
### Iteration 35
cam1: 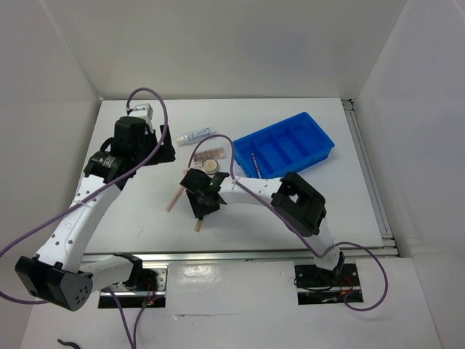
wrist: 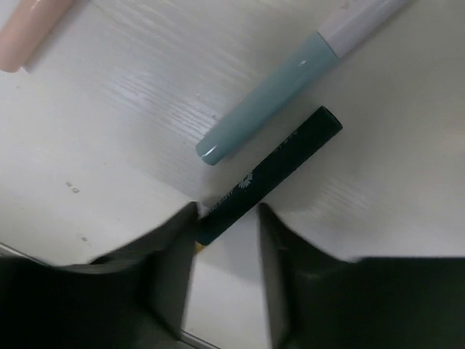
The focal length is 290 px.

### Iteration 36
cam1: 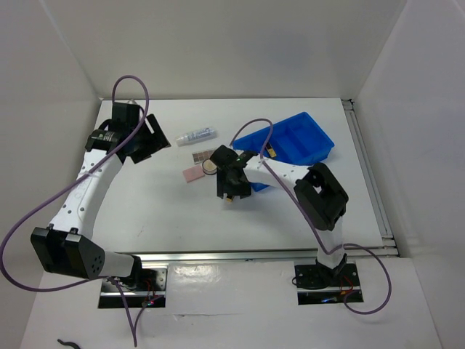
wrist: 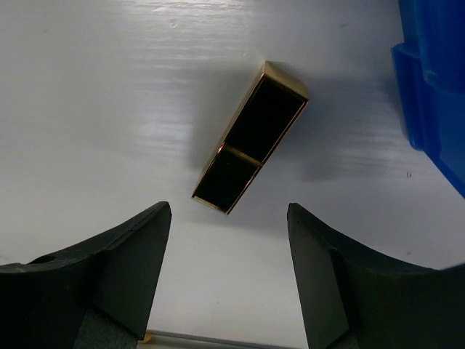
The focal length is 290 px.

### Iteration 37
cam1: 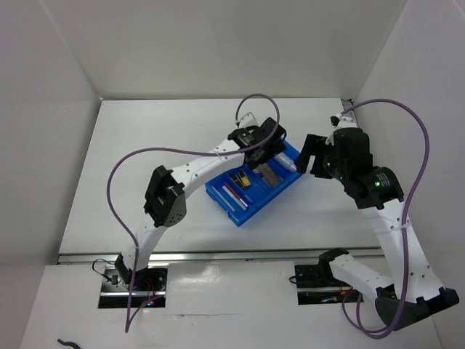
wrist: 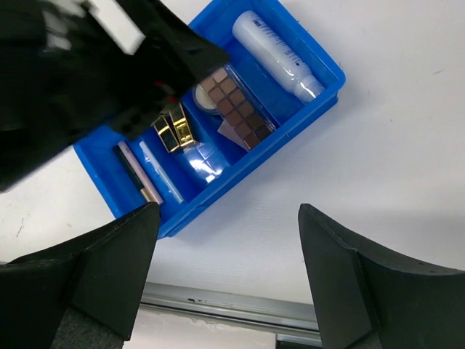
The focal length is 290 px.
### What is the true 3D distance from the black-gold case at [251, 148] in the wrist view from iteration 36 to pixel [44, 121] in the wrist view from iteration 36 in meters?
The vector from the black-gold case at [251, 148] in the wrist view from iteration 36 to pixel [44, 121] in the wrist view from iteration 36 has a length of 0.121 m.

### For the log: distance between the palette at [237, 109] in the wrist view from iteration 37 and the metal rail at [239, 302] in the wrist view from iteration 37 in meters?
The actual distance between the palette at [237, 109] in the wrist view from iteration 37 and the metal rail at [239, 302] in the wrist view from iteration 37 is close to 0.286 m.

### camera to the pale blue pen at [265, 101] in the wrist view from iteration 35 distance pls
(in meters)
Measured from the camera, the pale blue pen at [265, 101] in the wrist view from iteration 35 is 0.121 m away.

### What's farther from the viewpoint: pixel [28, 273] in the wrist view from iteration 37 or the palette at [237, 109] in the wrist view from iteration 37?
Between pixel [28, 273] in the wrist view from iteration 37 and the palette at [237, 109] in the wrist view from iteration 37, the greater distance from the camera belongs to the palette at [237, 109] in the wrist view from iteration 37.

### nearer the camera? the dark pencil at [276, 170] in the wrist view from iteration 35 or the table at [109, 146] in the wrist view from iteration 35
Comparing the dark pencil at [276, 170] in the wrist view from iteration 35 with the table at [109, 146] in the wrist view from iteration 35, the nearer to the camera is the dark pencil.

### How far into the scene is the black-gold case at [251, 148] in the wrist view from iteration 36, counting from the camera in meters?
Relative to the camera, the black-gold case at [251, 148] in the wrist view from iteration 36 sits at a depth of 0.132 m.

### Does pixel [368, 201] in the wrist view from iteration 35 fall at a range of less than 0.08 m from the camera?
No.

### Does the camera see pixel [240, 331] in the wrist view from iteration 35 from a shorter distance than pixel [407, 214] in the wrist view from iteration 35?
No.

